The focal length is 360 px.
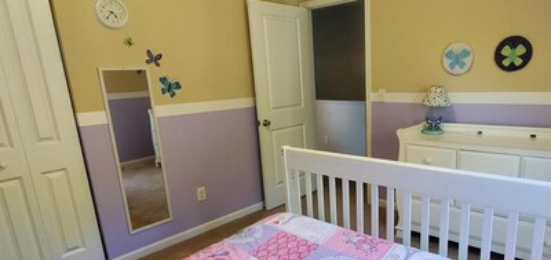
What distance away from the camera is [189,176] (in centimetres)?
290

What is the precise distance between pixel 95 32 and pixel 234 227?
172 centimetres

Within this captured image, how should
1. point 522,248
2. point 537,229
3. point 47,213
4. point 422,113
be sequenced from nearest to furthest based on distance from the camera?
point 537,229, point 522,248, point 47,213, point 422,113

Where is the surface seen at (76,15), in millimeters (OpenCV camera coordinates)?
(-1139, -657, 2335)

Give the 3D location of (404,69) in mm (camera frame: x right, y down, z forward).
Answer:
(1060, -492, 2831)

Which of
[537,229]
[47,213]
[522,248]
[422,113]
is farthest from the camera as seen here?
[422,113]

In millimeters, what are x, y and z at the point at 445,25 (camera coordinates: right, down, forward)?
(1261, -770, 2546)

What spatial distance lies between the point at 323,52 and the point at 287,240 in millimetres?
3436

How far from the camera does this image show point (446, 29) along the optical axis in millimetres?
2541

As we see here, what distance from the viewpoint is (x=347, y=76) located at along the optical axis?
434cm

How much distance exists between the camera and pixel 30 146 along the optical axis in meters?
2.25

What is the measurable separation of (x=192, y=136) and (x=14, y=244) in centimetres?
124

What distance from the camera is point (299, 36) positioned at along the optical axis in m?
3.41

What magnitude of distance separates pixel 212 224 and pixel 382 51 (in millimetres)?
2044

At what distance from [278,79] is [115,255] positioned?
1.89 m

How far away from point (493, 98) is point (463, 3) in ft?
2.31

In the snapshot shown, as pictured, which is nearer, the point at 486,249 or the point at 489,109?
the point at 486,249

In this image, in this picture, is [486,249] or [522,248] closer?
[486,249]

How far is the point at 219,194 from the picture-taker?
3099 millimetres

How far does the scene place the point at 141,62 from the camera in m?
2.59

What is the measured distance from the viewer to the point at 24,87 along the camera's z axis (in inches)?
87.6

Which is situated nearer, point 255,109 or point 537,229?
point 537,229

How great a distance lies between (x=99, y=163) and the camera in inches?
97.0
